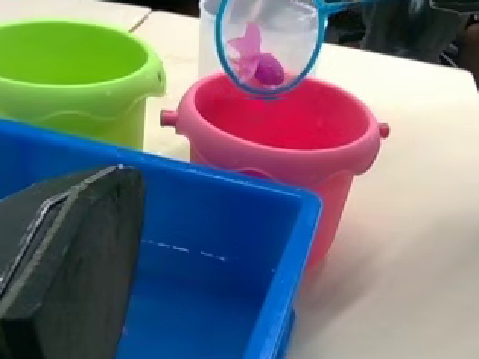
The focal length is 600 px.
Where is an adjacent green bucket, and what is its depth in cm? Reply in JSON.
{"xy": [29, 60], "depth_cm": 36.8}
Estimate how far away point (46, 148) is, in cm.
28.9
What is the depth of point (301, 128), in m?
0.362
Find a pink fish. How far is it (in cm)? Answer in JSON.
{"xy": [256, 66], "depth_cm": 34.0}
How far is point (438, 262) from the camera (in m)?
0.377
